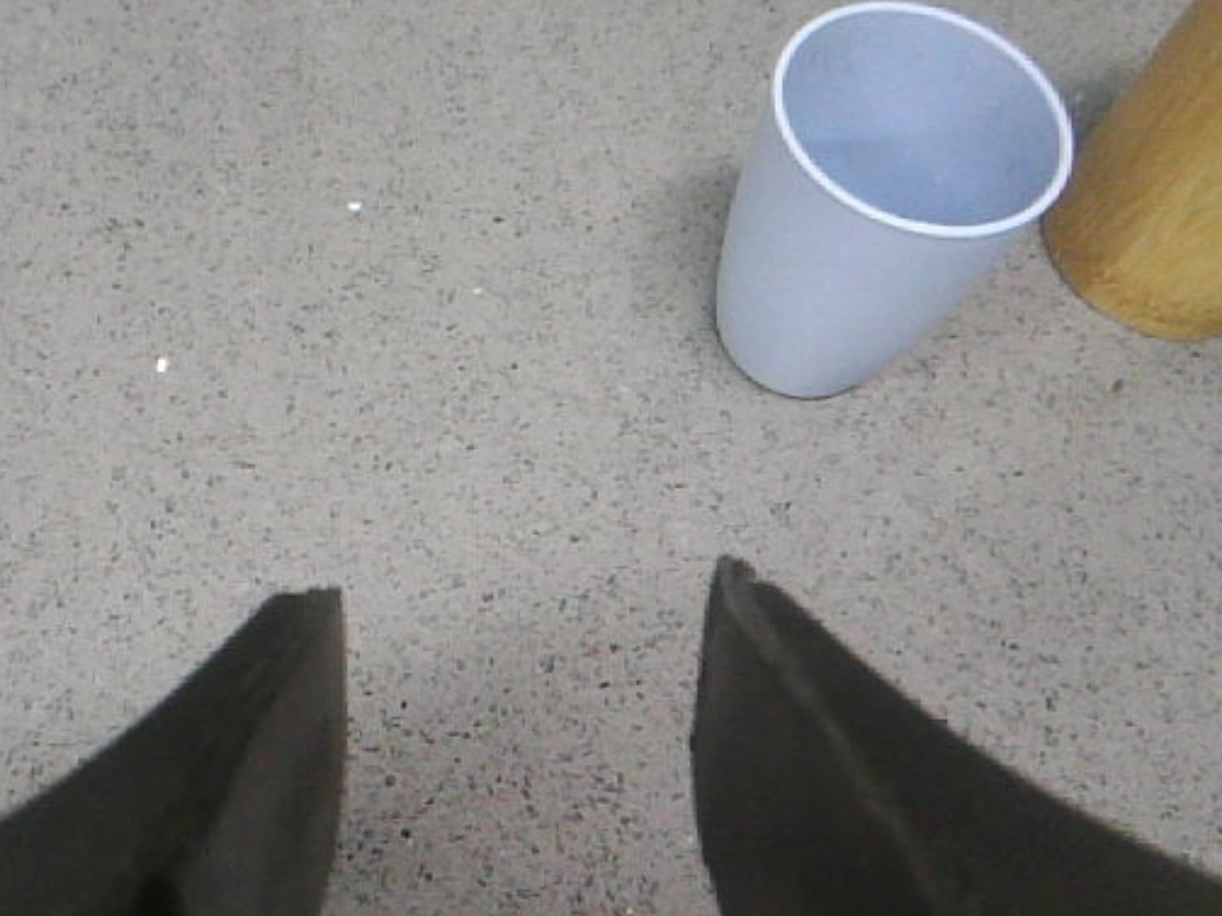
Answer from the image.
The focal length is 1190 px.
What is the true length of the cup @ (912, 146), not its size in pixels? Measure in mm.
It measures roughly 114 mm.
